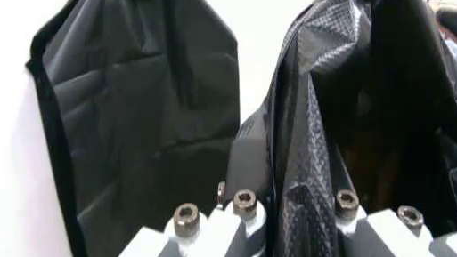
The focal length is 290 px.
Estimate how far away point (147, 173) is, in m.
0.455
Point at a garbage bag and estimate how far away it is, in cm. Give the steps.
Position in the image: (133, 67)
Opposite edges: (41, 118), (237, 72)
Apparent size = √((237 - 41)² + (118 - 72)²) = 201 px
Actual size ≈ 28.2 cm
Depth = focal length · actual size / apparent size = 290 · 28.2 / 201 = 40.7 cm
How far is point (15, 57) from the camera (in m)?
0.327
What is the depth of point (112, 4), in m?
0.377
